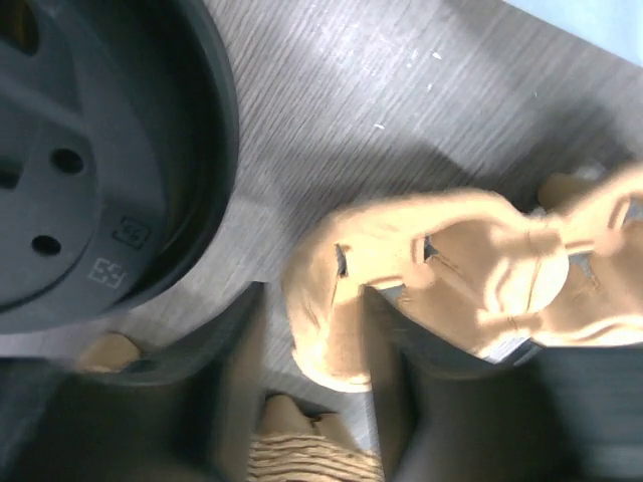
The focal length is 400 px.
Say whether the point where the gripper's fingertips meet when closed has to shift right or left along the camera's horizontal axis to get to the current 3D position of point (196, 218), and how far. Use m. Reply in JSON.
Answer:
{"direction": "left", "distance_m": 0.022}

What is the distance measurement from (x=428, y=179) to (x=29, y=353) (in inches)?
8.93

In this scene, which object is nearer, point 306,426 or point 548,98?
point 548,98

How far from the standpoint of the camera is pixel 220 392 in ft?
0.239

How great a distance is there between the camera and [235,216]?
0.597ft

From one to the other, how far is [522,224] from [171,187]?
137 mm

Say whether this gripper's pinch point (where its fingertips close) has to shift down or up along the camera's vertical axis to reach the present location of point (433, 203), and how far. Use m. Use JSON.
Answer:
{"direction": "up", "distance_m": 0.032}

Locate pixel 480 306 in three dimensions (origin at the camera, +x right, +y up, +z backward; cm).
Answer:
(7.3, -2.9, -18.2)

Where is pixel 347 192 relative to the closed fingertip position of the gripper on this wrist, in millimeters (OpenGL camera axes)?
(15, 42, -34)

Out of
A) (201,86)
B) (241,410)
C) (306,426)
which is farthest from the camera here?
(306,426)

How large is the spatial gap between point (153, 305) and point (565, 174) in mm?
217

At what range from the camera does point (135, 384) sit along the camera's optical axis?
4.2 centimetres

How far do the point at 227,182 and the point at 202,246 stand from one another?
1.5cm

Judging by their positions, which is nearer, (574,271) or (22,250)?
(22,250)

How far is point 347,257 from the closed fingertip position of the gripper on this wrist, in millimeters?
52

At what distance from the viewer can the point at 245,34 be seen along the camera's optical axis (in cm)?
14.3

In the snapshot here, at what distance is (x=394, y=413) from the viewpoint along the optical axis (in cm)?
7.8

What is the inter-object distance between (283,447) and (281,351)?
5.2 cm

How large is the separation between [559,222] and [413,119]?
0.241ft

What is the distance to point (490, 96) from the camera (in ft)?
0.548

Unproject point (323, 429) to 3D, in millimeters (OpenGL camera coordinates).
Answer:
(0, -114, -240)

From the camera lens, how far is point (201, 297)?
0.672 ft

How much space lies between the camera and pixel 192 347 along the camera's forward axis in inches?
3.34

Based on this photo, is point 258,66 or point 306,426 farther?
point 306,426

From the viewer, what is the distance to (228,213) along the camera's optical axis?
0.181 metres

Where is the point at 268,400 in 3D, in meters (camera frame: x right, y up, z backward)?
(-0.035, -0.101, -0.253)

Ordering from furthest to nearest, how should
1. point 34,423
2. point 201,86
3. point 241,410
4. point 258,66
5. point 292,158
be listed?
point 292,158
point 258,66
point 241,410
point 201,86
point 34,423
